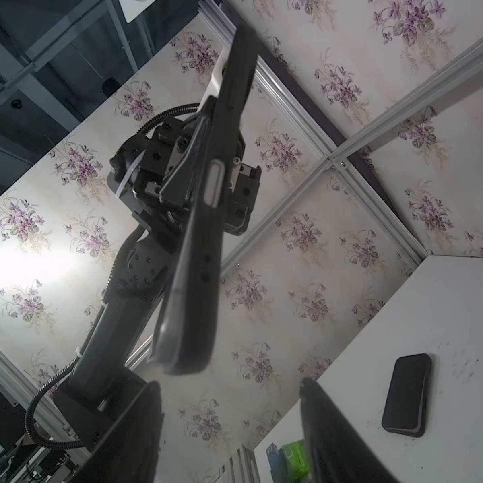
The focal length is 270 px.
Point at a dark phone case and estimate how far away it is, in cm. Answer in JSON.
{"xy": [422, 358], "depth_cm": 53.4}
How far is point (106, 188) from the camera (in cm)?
75.6
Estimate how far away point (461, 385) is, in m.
0.46
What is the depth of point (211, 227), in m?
0.09
